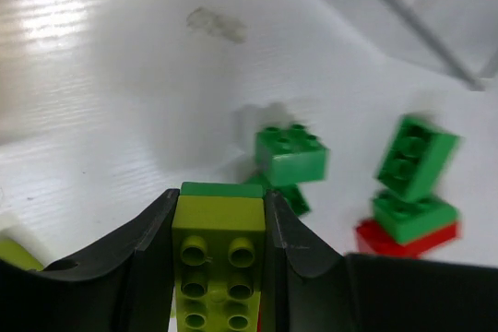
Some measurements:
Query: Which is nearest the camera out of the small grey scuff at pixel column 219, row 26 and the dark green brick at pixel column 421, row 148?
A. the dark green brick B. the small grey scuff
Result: B
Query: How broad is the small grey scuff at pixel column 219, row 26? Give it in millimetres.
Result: 11 mm
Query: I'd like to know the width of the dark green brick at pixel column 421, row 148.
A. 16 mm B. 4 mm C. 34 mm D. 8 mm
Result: C
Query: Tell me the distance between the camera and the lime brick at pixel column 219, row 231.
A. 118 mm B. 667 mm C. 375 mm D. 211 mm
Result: A
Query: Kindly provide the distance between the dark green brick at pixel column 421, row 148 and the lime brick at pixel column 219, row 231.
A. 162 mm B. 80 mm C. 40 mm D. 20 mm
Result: A
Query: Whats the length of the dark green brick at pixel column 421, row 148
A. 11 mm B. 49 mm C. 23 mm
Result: B
